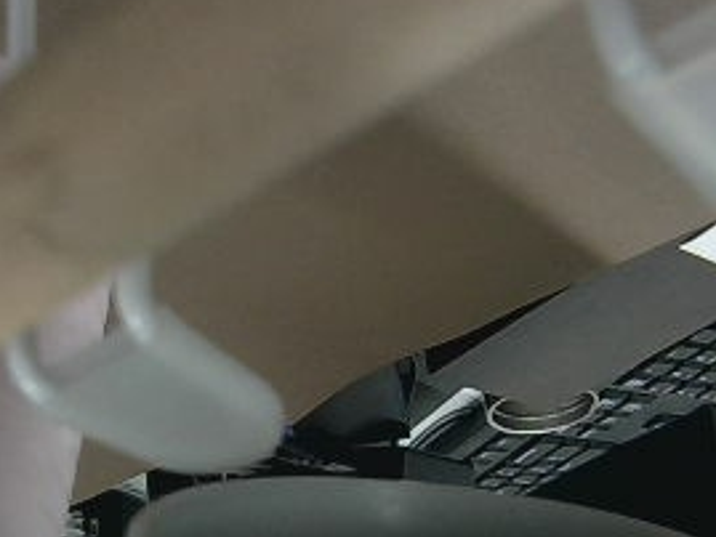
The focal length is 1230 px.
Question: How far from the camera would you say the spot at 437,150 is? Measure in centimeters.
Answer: around 35.6 cm

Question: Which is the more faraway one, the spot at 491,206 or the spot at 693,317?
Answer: the spot at 693,317

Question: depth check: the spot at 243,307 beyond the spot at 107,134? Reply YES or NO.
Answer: YES

